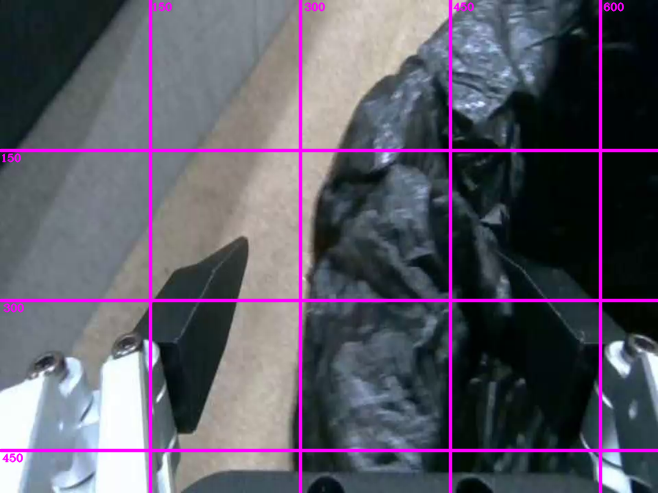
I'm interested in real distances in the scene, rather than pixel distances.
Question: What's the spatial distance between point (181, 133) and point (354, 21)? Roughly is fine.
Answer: 307 millimetres

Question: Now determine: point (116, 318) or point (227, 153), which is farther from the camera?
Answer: point (227, 153)

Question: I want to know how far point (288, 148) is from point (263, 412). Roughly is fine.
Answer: 256 millimetres

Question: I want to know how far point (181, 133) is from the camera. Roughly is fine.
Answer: 401 millimetres

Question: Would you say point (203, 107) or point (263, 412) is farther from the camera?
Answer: point (203, 107)

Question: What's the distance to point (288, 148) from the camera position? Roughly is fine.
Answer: 455 millimetres

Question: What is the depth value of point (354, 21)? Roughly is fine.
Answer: 535 millimetres

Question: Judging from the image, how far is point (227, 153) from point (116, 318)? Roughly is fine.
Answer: 202 millimetres

